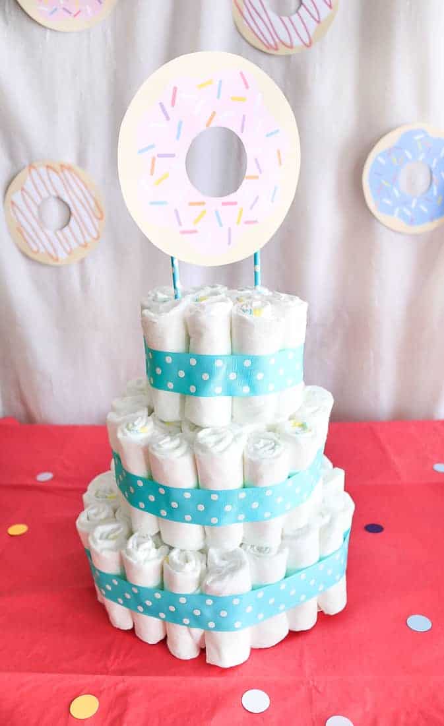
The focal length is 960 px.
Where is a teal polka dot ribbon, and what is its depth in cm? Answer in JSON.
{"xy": [229, 604], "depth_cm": 87.4}
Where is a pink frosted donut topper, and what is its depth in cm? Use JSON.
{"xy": [172, 139], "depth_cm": 85.0}
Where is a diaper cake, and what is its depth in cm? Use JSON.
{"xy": [216, 401], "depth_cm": 86.6}
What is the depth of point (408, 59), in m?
1.145
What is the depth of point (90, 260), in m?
1.260
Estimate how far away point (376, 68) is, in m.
1.153
